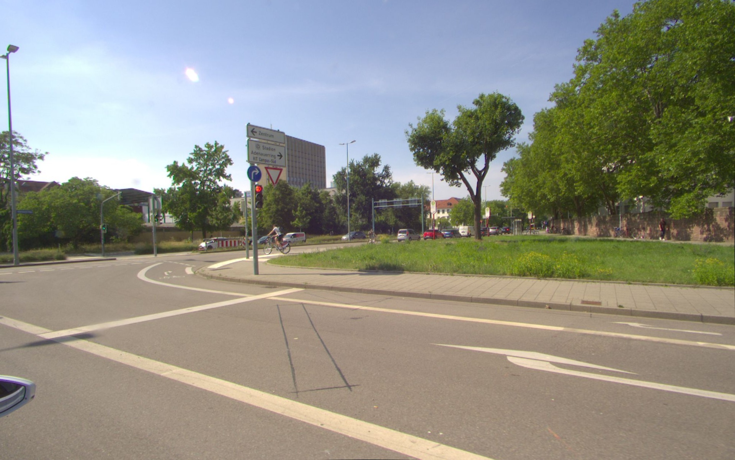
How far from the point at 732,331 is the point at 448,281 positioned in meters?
6.05

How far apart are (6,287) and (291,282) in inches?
348

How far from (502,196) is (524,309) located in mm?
61907

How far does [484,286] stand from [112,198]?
4586 centimetres

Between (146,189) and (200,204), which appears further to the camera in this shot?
(146,189)

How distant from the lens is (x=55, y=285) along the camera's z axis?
12070 millimetres

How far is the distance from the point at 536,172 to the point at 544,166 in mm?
1385

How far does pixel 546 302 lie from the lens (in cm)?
780

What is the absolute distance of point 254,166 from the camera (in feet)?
44.6

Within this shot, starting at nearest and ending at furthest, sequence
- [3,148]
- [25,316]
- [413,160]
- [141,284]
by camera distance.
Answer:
[25,316], [141,284], [413,160], [3,148]

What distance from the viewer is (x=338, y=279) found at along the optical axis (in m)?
11.9

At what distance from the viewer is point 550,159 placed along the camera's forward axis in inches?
1576

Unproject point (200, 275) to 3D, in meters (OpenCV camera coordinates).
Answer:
(-6.83, 1.49, 15.34)

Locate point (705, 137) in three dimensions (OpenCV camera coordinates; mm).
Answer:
(18977, -5374, 21117)

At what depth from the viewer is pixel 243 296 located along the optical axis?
983cm

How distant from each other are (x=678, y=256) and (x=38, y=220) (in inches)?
2059

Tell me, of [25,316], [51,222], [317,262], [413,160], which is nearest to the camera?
[25,316]

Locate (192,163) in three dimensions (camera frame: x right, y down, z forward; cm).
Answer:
(-2685, -1086, 5759)

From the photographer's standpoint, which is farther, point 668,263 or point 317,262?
point 317,262

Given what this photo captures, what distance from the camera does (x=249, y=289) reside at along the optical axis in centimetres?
1105

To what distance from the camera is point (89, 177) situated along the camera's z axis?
146 ft

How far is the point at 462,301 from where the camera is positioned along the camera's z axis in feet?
28.4

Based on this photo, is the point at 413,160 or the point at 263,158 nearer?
the point at 263,158
